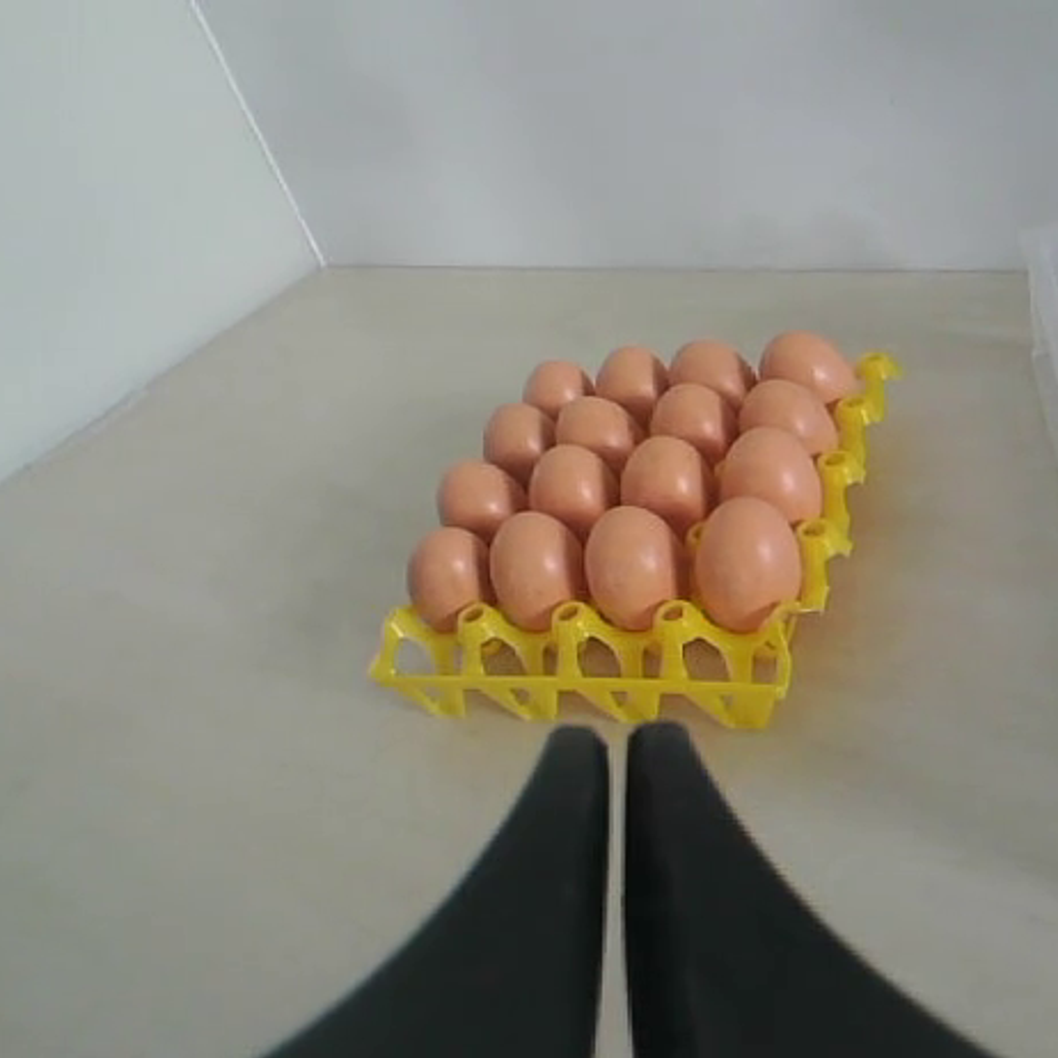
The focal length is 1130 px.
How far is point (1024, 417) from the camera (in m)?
0.57
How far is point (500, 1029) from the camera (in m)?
0.07
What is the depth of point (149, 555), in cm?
74.4
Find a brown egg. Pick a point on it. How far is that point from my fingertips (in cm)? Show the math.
Where the fingertips would meet: pixel (618, 801), depth: about 12.0 cm
Brown egg: pixel (747, 562), depth: about 44.9 cm
Ahead = object depth - fingertip depth = 44.9 - 12.0 = 32.9 cm
Right of the fingertips: about 5.0 cm
Down from the fingertips: about -0.8 cm
Total distance = sqrt(ahead^2 + right^2 + down^2) = sqrt(32.9^2 + 5.0^2 + (-0.8)^2) = 33.3 cm
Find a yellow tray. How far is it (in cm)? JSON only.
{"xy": [727, 674], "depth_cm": 47.1}
